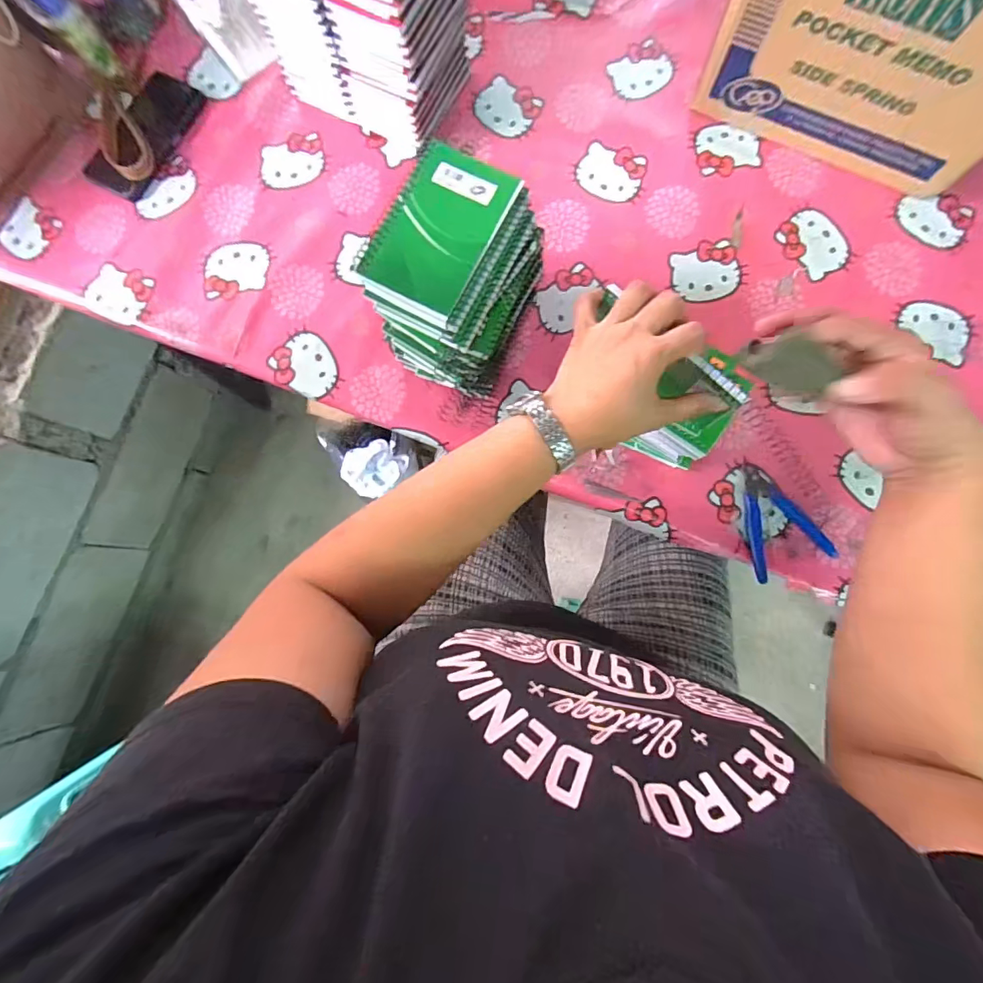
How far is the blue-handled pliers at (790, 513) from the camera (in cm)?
50.8
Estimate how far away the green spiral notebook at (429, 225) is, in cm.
38.7
